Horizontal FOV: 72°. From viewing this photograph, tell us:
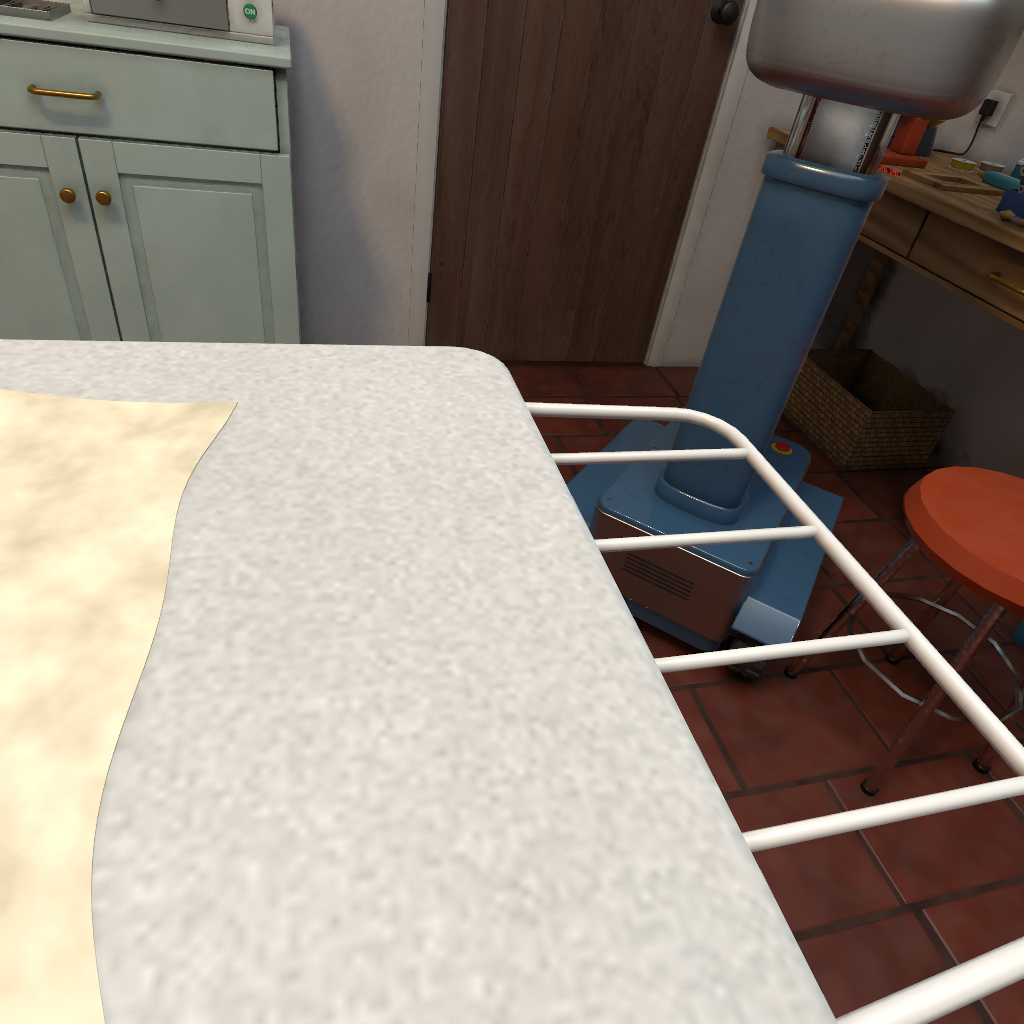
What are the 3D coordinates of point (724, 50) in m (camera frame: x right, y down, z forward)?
(0.576, -1.251, 1.891)

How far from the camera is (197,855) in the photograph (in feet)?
0.538

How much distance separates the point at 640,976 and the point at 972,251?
1722 millimetres

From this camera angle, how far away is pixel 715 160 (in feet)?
6.755

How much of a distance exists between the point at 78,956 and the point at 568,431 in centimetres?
194.2

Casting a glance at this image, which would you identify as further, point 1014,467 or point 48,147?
point 1014,467

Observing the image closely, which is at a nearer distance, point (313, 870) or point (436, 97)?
point (313, 870)

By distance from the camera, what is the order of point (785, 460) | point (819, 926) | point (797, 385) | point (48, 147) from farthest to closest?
point (797, 385)
point (785, 460)
point (48, 147)
point (819, 926)

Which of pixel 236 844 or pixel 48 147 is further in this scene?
pixel 48 147

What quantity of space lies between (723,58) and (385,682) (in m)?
2.215

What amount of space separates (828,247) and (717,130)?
4.012 ft

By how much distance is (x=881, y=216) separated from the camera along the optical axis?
65.96 inches

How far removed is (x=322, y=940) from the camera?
0.154m

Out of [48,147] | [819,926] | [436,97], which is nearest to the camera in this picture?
[819,926]

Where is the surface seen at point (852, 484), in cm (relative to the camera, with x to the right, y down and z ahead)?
(99.0, -8.0, 202.9)

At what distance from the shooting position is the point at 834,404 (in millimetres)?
2098

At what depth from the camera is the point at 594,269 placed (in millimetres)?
2200

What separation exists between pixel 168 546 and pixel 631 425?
5.107ft

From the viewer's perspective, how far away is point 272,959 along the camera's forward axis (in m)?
0.150

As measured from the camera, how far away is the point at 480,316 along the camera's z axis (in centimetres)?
220.5

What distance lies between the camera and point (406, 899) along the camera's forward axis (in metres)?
0.163

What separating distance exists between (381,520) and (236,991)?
0.156 metres

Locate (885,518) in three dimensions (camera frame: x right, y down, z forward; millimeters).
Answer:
(1026, 18, 1916)
